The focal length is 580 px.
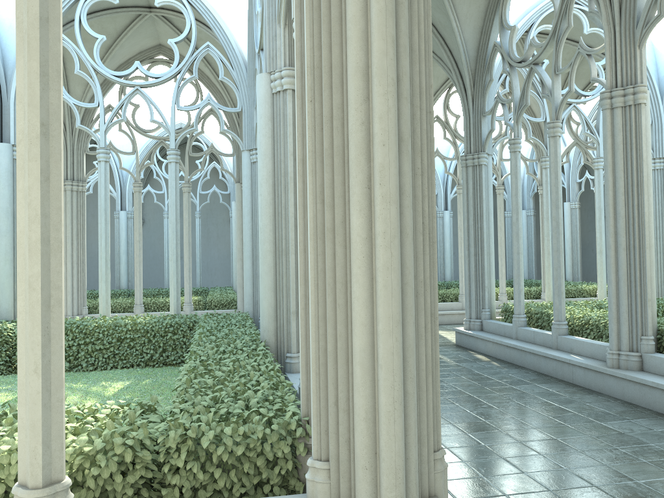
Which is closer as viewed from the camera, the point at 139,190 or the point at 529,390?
the point at 529,390

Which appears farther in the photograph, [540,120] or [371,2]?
[540,120]

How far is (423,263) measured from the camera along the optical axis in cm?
305

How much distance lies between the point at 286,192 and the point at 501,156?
12474 millimetres

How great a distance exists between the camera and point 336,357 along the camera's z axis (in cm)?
294

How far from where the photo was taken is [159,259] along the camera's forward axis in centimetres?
2760

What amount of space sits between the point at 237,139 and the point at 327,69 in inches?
339

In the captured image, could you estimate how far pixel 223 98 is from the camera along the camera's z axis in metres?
15.8

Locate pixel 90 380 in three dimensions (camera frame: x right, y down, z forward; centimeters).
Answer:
(-373, 203, 889)

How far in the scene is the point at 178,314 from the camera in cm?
1104

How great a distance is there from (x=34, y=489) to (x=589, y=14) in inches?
360

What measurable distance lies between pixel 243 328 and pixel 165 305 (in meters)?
8.55

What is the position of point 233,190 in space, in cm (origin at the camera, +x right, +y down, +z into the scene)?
(-403, -241, 2360)

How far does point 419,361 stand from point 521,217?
8312 millimetres

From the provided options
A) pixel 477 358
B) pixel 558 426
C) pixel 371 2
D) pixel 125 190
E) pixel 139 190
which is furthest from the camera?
pixel 125 190

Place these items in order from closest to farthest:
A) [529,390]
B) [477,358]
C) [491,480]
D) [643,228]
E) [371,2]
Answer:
[371,2] < [491,480] < [643,228] < [529,390] < [477,358]

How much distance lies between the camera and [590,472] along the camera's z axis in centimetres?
489

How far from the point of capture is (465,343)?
12062 mm

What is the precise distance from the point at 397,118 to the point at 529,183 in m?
24.9

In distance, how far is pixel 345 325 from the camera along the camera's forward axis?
293cm

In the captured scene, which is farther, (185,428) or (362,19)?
(185,428)

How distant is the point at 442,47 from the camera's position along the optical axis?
1224cm

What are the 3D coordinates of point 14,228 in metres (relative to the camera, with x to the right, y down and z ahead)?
(-5.75, -0.37, 10.41)
